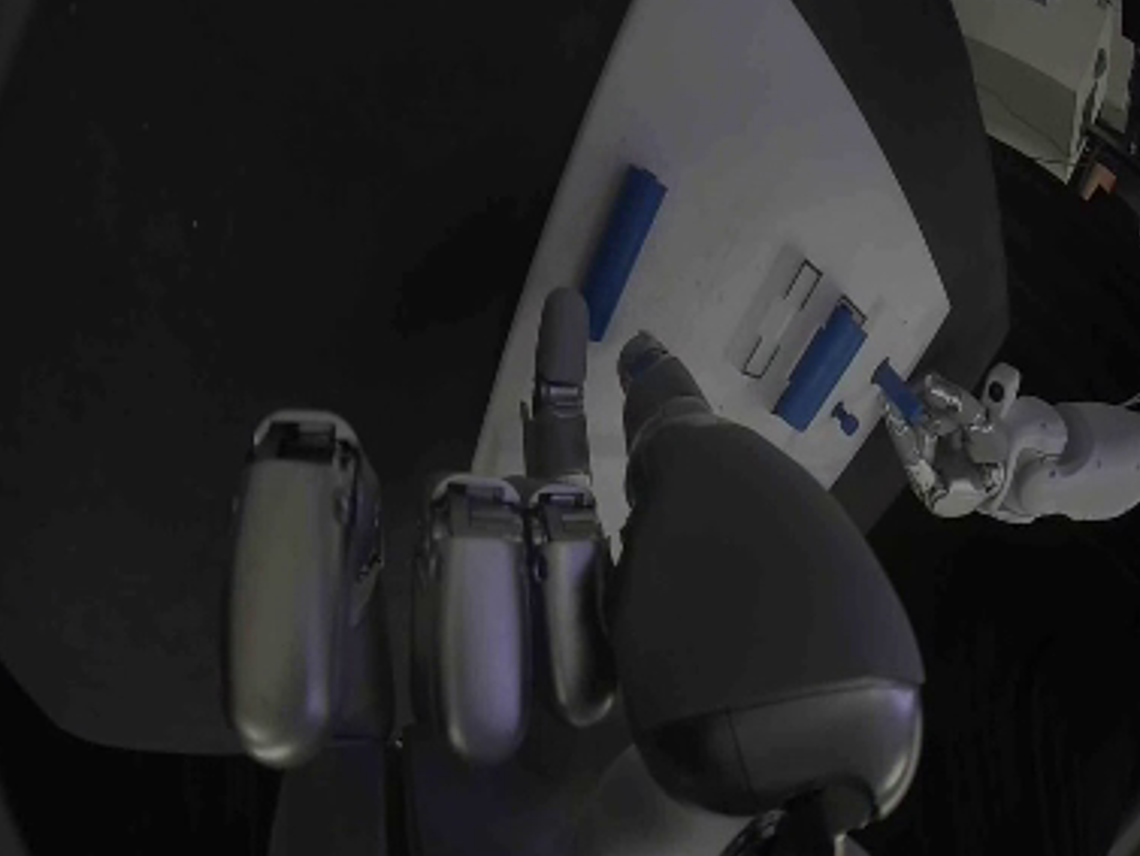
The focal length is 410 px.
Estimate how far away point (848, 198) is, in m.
0.17
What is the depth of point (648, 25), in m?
0.10
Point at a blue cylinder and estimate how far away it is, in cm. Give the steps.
Pixel: (830, 355)
Edge pixels: (786, 419), (856, 313)
Apparent size = √((856 - 786)² + (419 - 313)²) = 127 px
True size ≈ 6.1 cm
Depth = focal length × true size / apparent size = 410 × 6.1 / 127 = 19.7 cm
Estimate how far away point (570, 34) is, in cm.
9.5
